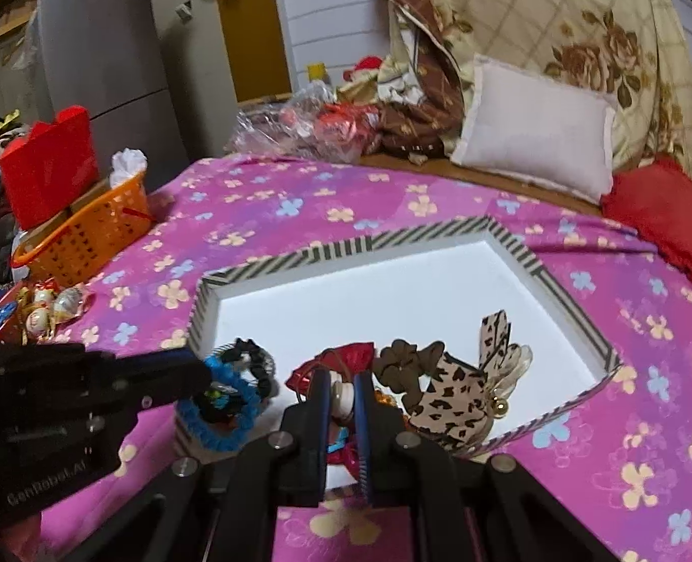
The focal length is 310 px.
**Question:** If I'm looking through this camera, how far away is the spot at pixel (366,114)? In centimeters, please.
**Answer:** Somewhere near 76.5cm.

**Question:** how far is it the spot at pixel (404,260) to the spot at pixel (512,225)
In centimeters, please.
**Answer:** Just about 17.5cm.

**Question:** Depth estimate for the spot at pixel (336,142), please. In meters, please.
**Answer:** Roughly 0.731m from the viewpoint.

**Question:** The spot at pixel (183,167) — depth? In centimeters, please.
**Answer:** About 123.4cm from the camera.

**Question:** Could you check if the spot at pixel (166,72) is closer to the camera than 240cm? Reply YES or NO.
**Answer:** YES

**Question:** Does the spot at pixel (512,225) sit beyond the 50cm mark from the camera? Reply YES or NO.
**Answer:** NO

